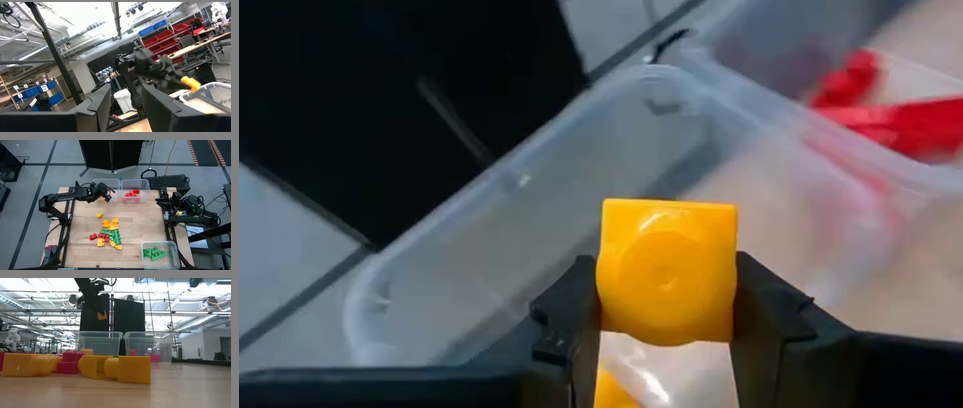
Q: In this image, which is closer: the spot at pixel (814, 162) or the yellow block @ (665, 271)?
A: the yellow block @ (665, 271)
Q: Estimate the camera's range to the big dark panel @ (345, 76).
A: 107 centimetres
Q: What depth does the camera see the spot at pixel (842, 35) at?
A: 41 centimetres
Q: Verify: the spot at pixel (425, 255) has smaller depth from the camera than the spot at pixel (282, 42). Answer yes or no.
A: yes
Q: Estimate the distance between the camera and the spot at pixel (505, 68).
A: 133 centimetres
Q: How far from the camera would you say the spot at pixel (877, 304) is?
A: 31 centimetres
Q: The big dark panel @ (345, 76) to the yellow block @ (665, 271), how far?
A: 123 centimetres
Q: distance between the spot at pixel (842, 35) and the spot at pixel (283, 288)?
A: 209 centimetres
